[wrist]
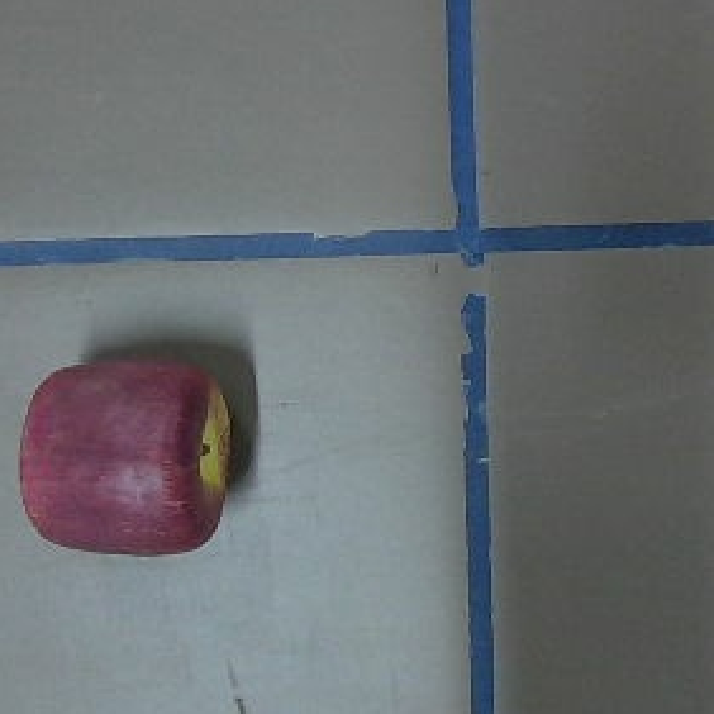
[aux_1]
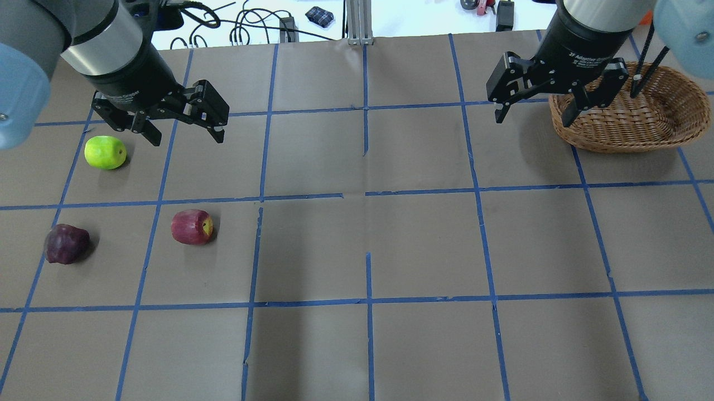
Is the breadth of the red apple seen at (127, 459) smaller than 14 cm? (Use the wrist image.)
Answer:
yep
